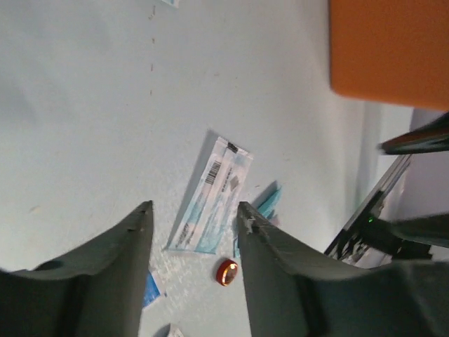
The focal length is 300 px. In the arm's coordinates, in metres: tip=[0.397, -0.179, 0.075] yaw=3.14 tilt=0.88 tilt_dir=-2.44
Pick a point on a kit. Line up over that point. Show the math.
Kit: pixel (400, 53)
Where the gripper would land: (129, 175)
Error right in the picture: about 0.248 m
Error up in the picture: about 0.074 m
Picture right, in the arm's axes = (cos(yaw), sin(yaw)) = (cos(3.14), sin(3.14)) = (-1.000, 0.002)
Picture up, in the arm's axes = (-sin(yaw), cos(yaw)) = (-0.002, -1.000)
Move = error right * picture right + error up * picture up = 0.248 * (-1.000, 0.002) + 0.074 * (-0.002, -1.000) = (-0.248, -0.074) m
New position = tip + move = (0.397, -0.179) + (-0.248, -0.074) = (0.149, -0.253) m
Distance to move = sqrt((-0.248)^2 + (-0.074)^2) = 0.259 m
Lined up before moving (within 0.02 m)? 0.259 >= 0.02, so no
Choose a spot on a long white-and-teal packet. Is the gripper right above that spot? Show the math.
Long white-and-teal packet: pixel (214, 197)
Where the gripper would land: (129, 175)
Error right in the picture: about 0.081 m
Error up in the picture: about -0.043 m
Picture right, in the arm's axes = (cos(yaw), sin(yaw)) = (cos(3.14), sin(3.14)) = (-1.000, 0.002)
Picture up, in the arm's axes = (-sin(yaw), cos(yaw)) = (-0.002, -1.000)
Move = error right * picture right + error up * picture up = 0.081 * (-1.000, 0.002) + (-0.043) * (-0.002, -1.000) = (-0.081, 0.043) m
New position = tip + move = (0.397, -0.179) + (-0.081, 0.043) = (0.316, -0.136) m
Distance to move = sqrt((-0.081)^2 + 0.043^2) = 0.092 m
Lined up (within 0.02 m)? 0.092 >= 0.02, so no
